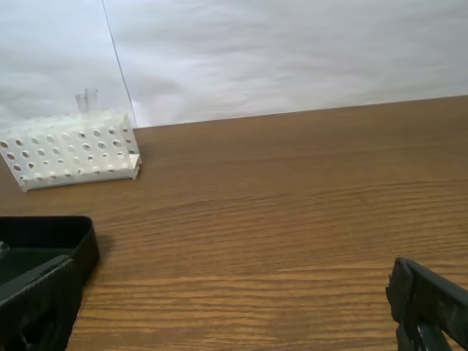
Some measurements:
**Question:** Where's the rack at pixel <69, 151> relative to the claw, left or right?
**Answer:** left

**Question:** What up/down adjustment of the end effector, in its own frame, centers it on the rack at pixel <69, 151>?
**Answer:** down 0.109 m

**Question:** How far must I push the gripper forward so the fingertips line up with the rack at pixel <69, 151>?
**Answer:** 0.342 m

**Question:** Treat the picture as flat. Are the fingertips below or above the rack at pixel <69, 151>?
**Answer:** below

